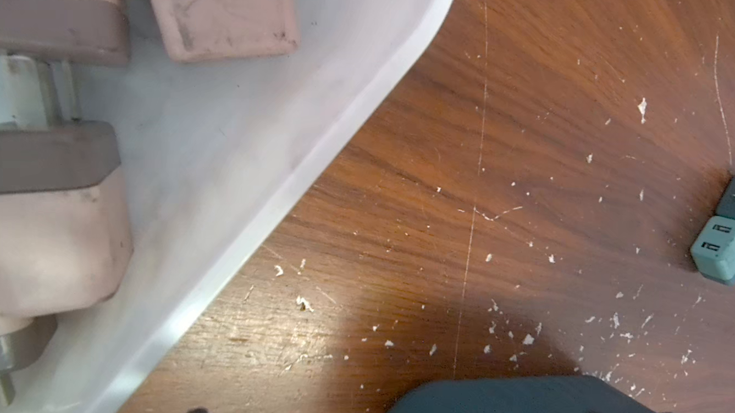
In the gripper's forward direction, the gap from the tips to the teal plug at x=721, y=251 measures 19.5 centimeters.
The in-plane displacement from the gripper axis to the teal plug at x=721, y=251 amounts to 27.8 centimeters to the right and 8.8 centimeters down.
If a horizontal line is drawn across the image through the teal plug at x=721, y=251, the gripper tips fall below it.
